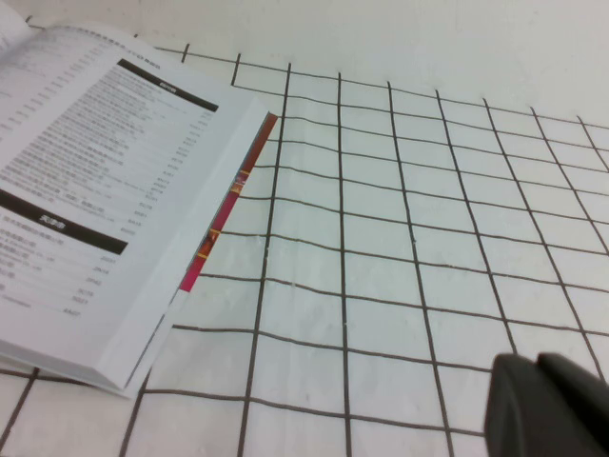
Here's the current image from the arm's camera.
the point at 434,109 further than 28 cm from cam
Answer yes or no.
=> Yes.
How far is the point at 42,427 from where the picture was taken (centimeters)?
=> 24.6
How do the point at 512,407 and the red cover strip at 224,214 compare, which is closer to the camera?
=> point at 512,407
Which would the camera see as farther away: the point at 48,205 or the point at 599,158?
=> point at 599,158
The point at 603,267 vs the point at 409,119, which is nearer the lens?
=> point at 603,267
